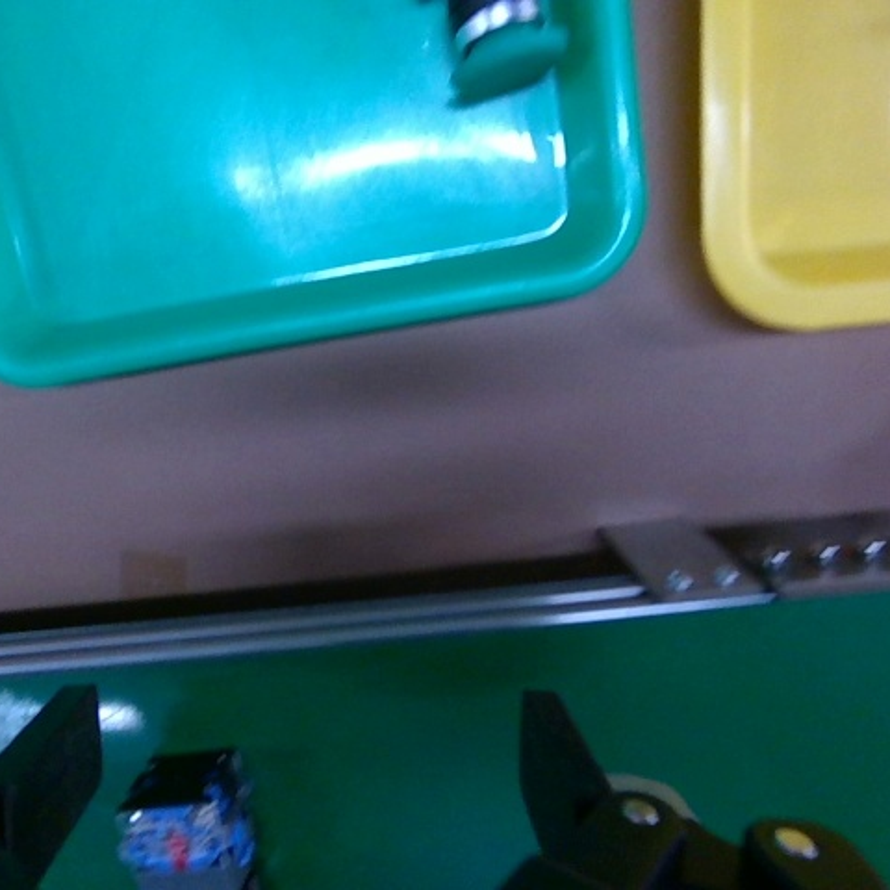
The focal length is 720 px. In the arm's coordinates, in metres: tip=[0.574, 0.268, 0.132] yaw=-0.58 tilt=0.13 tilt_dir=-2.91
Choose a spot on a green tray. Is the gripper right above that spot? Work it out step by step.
Green tray: pixel (156, 184)
Going straight down, the gripper lands at: (364, 522)
Gap right in the picture ≈ -0.077 m
Gap up in the picture ≈ 0.135 m
Picture right, in the arm's axes = (cos(yaw), sin(yaw)) = (cos(-0.58), sin(-0.58)) = (0.836, -0.548)
Picture up, in the arm's axes = (-sin(yaw), cos(yaw)) = (0.548, 0.836)
Move = gap right * picture right + gap up * picture up = -0.077 * (0.836, -0.548) + 0.135 * (0.548, 0.836) = (0.010, 0.155) m
New position = tip + move = (0.574, 0.268) + (0.010, 0.155) = (0.584, 0.423) m
Distance to move = sqrt(0.010^2 + 0.155^2) = 0.155 m
Lined up (within 0.02 m)? 0.155 >= 0.02, so no
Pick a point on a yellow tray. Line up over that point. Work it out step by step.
Yellow tray: pixel (827, 93)
Going straight down, the gripper lands at: (364, 522)
Gap right in the picture ≈ 0.163 m
Gap up in the picture ≈ 0.158 m
Picture right, in the arm's axes = (cos(yaw), sin(yaw)) = (cos(-0.58), sin(-0.58)) = (0.836, -0.548)
Picture up, in the arm's axes = (-sin(yaw), cos(yaw)) = (0.548, 0.836)
Move = gap right * picture right + gap up * picture up = 0.163 * (0.836, -0.548) + 0.158 * (0.548, 0.836) = (0.223, 0.043) m
New position = tip + move = (0.574, 0.268) + (0.223, 0.043) = (0.797, 0.311) m
Distance to move = sqrt(0.223^2 + 0.043^2) = 0.227 m
Lined up before moving (within 0.02 m)? 0.227 >= 0.02, so no
